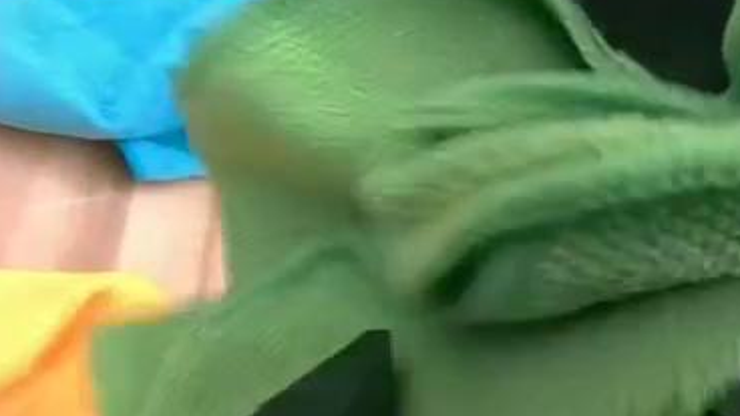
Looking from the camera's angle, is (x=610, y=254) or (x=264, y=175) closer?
(x=610, y=254)

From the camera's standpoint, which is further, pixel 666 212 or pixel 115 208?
pixel 115 208

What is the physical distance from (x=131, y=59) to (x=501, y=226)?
33.2 cm

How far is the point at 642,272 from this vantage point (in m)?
0.076

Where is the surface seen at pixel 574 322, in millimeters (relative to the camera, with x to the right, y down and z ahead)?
(27, 15, 83)

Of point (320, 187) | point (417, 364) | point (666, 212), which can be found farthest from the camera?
point (320, 187)

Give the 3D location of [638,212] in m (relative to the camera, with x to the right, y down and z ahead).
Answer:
(0.033, 0.000, 0.076)

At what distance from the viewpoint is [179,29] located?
14.47 inches

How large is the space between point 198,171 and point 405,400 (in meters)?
0.314

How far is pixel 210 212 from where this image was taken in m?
0.388

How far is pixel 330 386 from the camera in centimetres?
8.0

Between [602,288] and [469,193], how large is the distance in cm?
2.2

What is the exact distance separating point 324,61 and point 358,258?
36 mm

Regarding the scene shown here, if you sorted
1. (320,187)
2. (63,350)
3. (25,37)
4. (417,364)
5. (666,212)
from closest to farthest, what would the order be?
1. (666,212)
2. (417,364)
3. (320,187)
4. (63,350)
5. (25,37)

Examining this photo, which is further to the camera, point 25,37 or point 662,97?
point 25,37

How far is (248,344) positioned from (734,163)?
90 mm

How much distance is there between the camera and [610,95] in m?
0.091

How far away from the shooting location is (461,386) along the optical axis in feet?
0.290

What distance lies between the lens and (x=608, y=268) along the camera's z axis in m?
0.078

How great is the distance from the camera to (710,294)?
0.075 meters

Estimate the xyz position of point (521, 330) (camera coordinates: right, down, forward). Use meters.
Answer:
(0.021, 0.017, 0.087)

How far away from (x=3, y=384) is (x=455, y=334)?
178 mm

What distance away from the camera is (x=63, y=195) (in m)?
0.344
